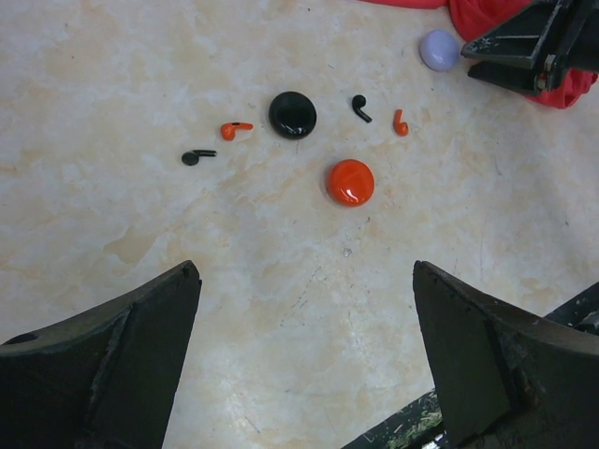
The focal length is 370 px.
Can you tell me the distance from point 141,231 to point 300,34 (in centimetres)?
26.9

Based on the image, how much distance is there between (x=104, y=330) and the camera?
8.1cm

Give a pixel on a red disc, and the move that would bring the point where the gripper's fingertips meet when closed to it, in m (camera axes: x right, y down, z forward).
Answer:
[351, 182], offset (0.046, -0.061, 0.215)

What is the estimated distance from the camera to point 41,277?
289 mm

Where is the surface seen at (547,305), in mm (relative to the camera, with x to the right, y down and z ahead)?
(295, 97, 439)

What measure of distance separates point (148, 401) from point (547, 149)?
552 mm

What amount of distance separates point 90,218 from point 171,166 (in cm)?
8.1

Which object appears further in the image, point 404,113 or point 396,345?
point 404,113

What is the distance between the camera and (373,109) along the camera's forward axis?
0.411m

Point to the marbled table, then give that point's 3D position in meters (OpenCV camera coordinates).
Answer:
(113, 56), at (-0.176, -0.156, 0.335)

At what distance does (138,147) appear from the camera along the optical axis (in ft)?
1.077

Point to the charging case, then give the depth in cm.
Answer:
(292,114), 35.8 cm

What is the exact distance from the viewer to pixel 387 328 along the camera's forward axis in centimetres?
37.0

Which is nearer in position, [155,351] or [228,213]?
[155,351]

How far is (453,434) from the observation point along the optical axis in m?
0.108

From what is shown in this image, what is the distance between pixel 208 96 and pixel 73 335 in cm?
32.0

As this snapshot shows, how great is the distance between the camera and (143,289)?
0.113 metres

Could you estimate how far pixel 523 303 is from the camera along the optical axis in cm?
42.8

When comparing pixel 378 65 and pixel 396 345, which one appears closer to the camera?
pixel 396 345

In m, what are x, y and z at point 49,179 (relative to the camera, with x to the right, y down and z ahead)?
(-0.213, -0.038, 0.302)
